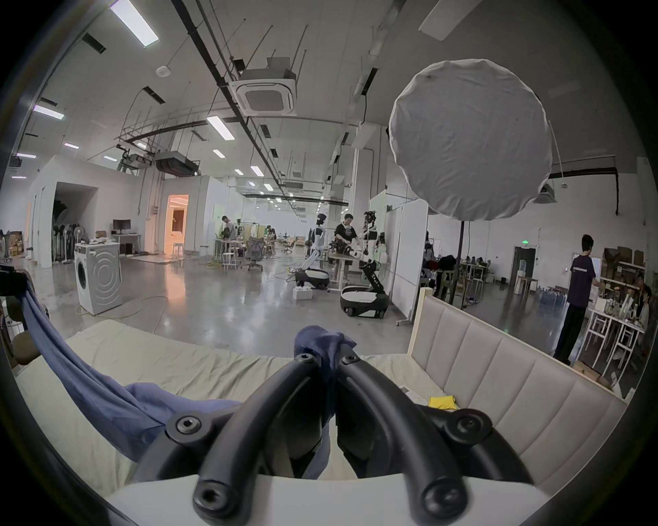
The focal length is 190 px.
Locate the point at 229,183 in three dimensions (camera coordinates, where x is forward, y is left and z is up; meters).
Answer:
(6.755, 4.039, 3.208)

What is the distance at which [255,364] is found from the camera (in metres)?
0.774

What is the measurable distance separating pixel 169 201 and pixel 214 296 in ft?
18.546

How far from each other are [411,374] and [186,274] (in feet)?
16.263

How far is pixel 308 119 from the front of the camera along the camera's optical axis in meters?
5.287

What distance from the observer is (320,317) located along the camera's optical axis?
8.670ft

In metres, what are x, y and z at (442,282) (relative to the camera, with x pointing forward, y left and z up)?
(3.706, -2.421, -0.407)

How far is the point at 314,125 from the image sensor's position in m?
5.516

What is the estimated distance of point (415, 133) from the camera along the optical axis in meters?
0.690

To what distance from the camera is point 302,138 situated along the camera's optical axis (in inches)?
243.31

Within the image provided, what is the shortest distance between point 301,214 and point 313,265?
10.162 ft

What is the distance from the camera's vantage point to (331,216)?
264.34 inches

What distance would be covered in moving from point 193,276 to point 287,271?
2545mm

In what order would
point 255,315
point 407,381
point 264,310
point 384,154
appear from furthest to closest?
point 384,154, point 264,310, point 255,315, point 407,381

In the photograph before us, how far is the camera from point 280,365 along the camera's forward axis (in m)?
0.807

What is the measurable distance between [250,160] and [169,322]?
22.488 ft

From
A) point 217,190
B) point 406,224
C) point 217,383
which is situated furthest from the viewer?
point 217,190

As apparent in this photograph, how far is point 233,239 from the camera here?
5495 millimetres

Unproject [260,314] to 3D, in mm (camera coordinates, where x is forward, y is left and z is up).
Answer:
(2482, 930, -700)

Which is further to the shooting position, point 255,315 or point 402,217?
point 402,217

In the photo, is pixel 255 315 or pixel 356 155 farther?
pixel 356 155

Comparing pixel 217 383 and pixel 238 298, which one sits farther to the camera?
pixel 238 298

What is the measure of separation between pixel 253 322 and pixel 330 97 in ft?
18.519
